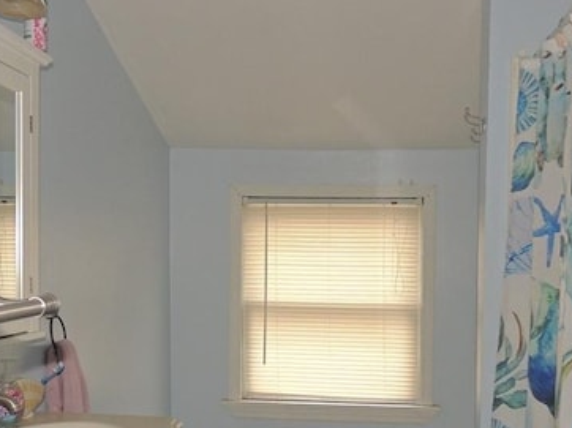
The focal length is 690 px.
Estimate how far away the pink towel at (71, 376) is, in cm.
221.5
